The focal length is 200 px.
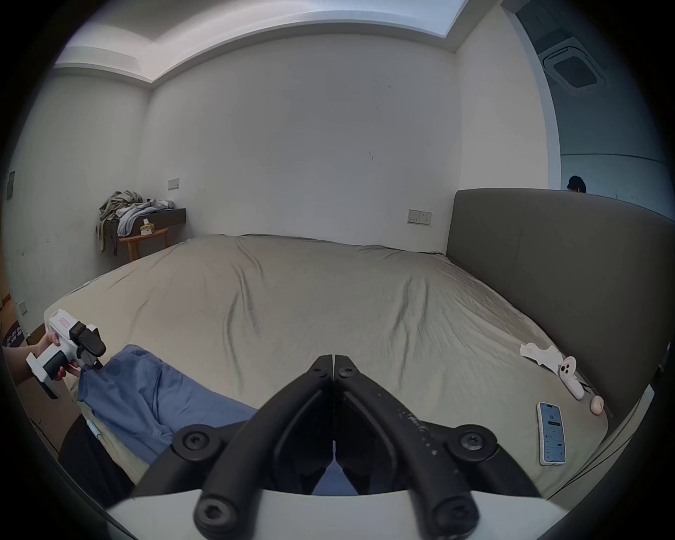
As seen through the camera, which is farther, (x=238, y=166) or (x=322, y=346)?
(x=238, y=166)

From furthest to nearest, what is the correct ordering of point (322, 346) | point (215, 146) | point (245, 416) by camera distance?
1. point (215, 146)
2. point (322, 346)
3. point (245, 416)

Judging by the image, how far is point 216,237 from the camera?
140.6 centimetres

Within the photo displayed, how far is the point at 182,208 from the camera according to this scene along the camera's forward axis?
4.650ft

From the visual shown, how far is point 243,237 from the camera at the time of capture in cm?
144.2

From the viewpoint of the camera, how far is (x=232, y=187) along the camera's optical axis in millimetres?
1378

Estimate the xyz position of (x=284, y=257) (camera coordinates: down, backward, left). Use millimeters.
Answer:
(-71, -1016, 278)

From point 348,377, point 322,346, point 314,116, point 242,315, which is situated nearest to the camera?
point 348,377

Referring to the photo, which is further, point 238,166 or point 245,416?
point 238,166

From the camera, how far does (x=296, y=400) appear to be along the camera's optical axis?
63mm

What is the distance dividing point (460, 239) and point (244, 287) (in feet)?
4.121

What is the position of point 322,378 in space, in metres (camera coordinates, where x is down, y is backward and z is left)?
(0.048, -0.080, 0.007)

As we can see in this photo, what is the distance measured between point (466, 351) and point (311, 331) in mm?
394

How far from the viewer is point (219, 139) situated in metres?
1.236

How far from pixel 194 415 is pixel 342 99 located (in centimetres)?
173.9

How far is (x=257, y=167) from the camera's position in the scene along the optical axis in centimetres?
131.7

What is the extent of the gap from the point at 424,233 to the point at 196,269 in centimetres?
145.4

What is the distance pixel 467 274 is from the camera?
0.998m

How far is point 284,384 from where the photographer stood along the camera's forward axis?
31.3 cm

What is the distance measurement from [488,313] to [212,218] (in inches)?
77.04

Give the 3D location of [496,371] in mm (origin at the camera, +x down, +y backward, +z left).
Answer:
(233, -327, -368)

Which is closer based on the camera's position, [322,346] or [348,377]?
[348,377]

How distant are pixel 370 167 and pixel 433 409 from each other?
4.543 ft
